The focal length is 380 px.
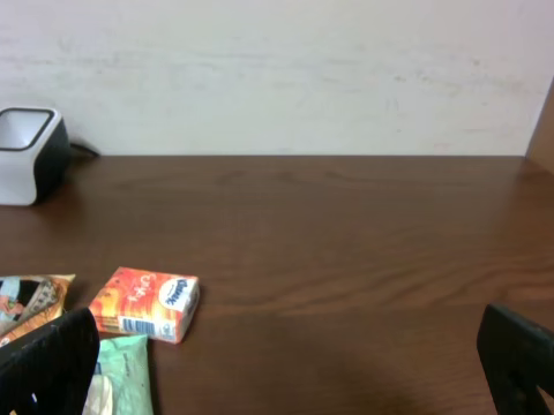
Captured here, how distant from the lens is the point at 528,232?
466 millimetres

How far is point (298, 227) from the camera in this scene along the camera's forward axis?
1.469ft

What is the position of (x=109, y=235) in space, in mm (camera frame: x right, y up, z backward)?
(-185, -31, -415)

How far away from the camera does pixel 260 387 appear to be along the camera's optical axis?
26.7 centimetres

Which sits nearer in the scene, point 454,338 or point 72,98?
point 454,338

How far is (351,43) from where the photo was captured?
1.831 ft

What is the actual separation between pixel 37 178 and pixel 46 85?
16.9cm

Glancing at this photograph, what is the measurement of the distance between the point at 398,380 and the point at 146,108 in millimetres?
496

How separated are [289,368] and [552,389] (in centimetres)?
23.3

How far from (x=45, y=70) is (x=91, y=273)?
33.6 centimetres

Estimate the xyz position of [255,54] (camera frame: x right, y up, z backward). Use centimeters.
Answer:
(-3.1, 22.5, -54.9)

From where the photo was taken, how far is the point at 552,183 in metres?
0.596

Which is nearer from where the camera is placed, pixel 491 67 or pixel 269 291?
pixel 269 291

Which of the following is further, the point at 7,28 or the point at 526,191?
the point at 526,191

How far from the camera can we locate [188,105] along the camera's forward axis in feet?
1.879

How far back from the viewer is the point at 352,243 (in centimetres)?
42.5

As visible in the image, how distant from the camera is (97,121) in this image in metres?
0.567
